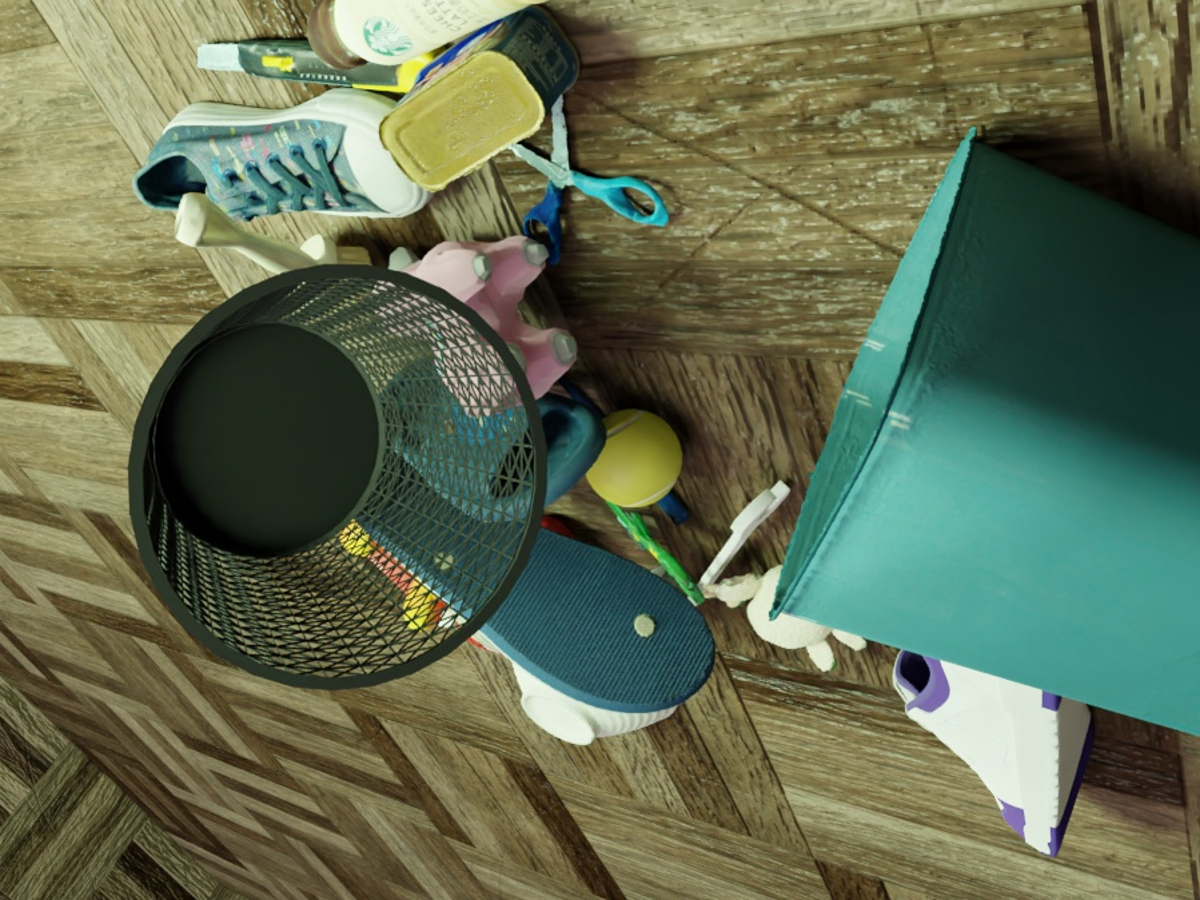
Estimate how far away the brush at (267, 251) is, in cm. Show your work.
Edge pixels: (179, 202), (368, 265)
Real size across the line of sight ≈ 12.1 cm
Size in the image = √((368 − 179)² + (265 − 202)²) = 199 px
Focal length ≈ 1220 px
Distance = focal length × real size ÷ size in the image = 1220 × 12.1 ÷ 199 = 74.2 cm
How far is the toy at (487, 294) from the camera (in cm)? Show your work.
Edge pixels: (400, 247), (554, 385)
Real size across the line of sight ≈ 13.1 cm
Size in the image = √((554 − 400)² + (385 − 247)²) = 207 px
Distance = focal length × real size ÷ size in the image = 1220 × 13.1 ÷ 207 = 77.2 cm
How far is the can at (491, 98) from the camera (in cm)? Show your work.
Edge pixels: (388, 152), (571, 42)
Real size across the line of sight ≈ 11.1 cm
Size in the image = √((571 − 388)² + (152 − 42)²) = 214 px
Distance = focal length × real size ÷ size in the image = 1220 × 11.1 ÷ 214 = 63.3 cm
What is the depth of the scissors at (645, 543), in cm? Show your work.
Edge pixels: (606, 495), (698, 604)
Real size across the line of sight ≈ 10.2 cm
Size in the image = √((698 − 606)² + (604 − 495)²) = 143 px
Distance = focal length × real size ÷ size in the image = 1220 × 10.2 ÷ 143 = 87.0 cm
